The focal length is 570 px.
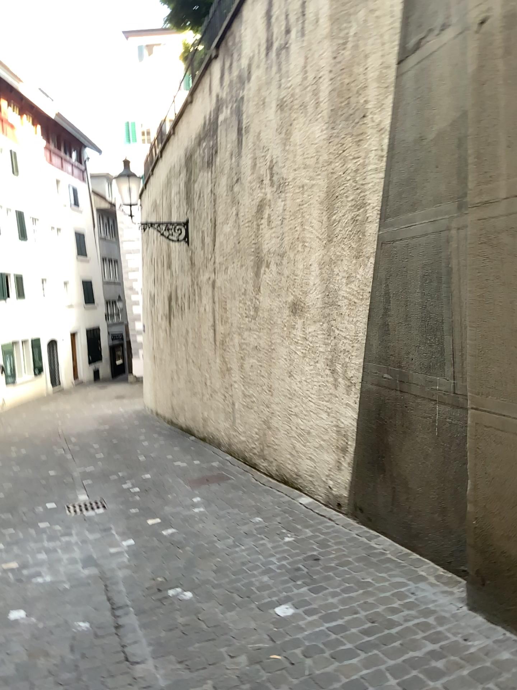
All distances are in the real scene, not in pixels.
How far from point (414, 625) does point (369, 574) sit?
0.61m

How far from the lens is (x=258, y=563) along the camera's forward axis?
361 centimetres

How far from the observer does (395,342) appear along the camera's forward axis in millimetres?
3455

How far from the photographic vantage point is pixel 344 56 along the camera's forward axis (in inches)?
160

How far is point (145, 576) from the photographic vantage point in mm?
3613

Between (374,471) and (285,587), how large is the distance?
3.57 feet

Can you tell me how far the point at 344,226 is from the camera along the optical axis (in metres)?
4.12

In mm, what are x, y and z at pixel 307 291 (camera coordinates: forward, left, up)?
(4840, -420, 392)

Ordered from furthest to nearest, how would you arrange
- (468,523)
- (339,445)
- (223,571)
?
(339,445)
(223,571)
(468,523)

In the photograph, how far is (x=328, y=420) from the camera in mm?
4523

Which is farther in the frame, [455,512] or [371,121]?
[371,121]

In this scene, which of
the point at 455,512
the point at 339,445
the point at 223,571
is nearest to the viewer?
the point at 455,512

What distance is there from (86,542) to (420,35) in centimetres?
401

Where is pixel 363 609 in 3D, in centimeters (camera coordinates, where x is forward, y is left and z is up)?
(281, -52, -133)

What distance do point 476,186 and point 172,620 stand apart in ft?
8.52

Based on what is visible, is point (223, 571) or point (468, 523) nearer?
point (468, 523)

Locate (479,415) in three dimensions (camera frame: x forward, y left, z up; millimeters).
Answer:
(2582, -1002, -350)

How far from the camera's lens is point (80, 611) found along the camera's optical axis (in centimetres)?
322

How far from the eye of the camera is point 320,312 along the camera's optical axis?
4.61 metres

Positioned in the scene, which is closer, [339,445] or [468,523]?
[468,523]

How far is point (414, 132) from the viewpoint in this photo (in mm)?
3082

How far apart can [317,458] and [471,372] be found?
2357 mm

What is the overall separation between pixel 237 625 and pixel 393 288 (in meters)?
2.03
